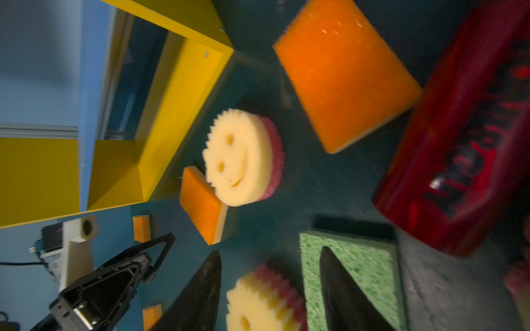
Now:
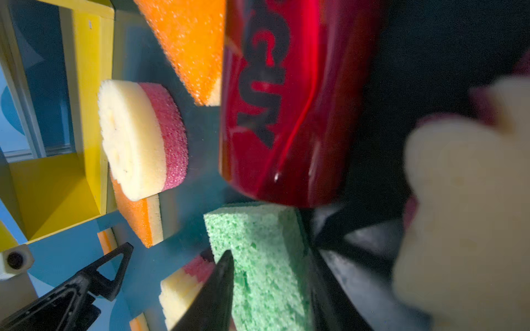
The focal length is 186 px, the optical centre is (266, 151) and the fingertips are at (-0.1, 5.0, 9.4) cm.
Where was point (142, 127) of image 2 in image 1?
[264, 153]
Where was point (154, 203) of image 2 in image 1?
[225, 208]
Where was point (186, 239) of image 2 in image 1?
[251, 247]
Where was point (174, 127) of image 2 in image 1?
[279, 155]
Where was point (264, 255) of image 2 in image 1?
[367, 280]
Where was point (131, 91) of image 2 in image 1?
[257, 123]
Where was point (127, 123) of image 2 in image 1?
[254, 148]
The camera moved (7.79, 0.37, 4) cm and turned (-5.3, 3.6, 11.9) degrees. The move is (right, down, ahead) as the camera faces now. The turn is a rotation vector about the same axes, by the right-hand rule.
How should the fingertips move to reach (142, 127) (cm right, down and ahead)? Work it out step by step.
In image 1: (264, 153)
Lens distortion: small
Corrected for the turn = (264, 153) rotated by (5.3, -3.6, -11.9) degrees = (251, 137)
Shift in x = 251 - 142 = 109 px
Pixels from centre = 251 - 266 = -15 px
Depth = (focal length * move right - pixels from centre * move ahead) / shift = (186 * 7.79 - (-15) * 4) / 109 = (1448.94 - (-60)) / 109 = 1508.94 / 109 = 13.8 cm
Right of the camera = (x - centre x) * depth / focal length = (142 - 266) * 13.8 / 186 = -9.2 cm
Down from the camera = (y - centre y) * depth / focal length = (127 - 151) * 13.8 / 186 = -1.8 cm
Offset = (right, down, depth) - fingertips = (-9.2, -1.8, 13.8) - (-0.1, 5.0, 9.4) = (-9.1, -6.8, 4.4) cm
Between the fingers? no
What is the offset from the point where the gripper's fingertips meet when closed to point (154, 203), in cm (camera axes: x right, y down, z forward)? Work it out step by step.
In image 1: (225, 208)
Lens distortion: small
Corrected for the turn = (225, 208) rotated by (5.3, -3.6, -11.9) degrees = (225, 199)
Shift in x = 225 - 154 = 71 px
Pixels from centre = 225 - 266 = -41 px
Depth = (focal length * move right - pixels from centre * move ahead) / shift = (186 * 7.79 - (-41) * 4) / 71 = (1448.94 - (-164)) / 71 = 1612.94 / 71 = 22.7 cm
Right of the camera ~ -13.7 cm
Down from the camera ~ 6.0 cm
Offset = (right, down, depth) - fingertips = (-13.7, 6.0, 22.7) - (-0.1, 5.0, 9.4) = (-13.6, 1.0, 13.3) cm
Between the fingers? no
